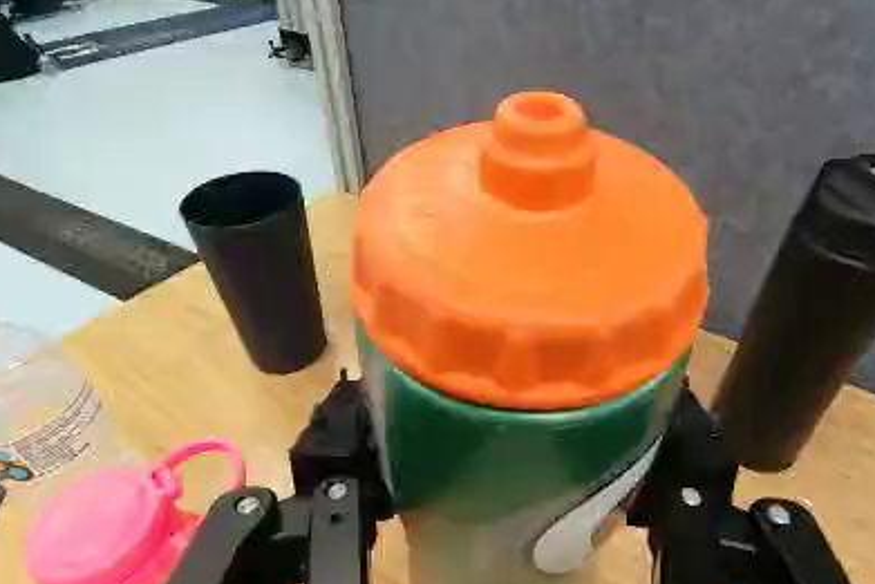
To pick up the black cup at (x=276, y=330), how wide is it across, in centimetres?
7.7

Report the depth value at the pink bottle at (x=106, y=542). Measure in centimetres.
20.7

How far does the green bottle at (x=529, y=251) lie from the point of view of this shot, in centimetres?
7.8

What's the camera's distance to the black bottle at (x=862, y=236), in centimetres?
29.5

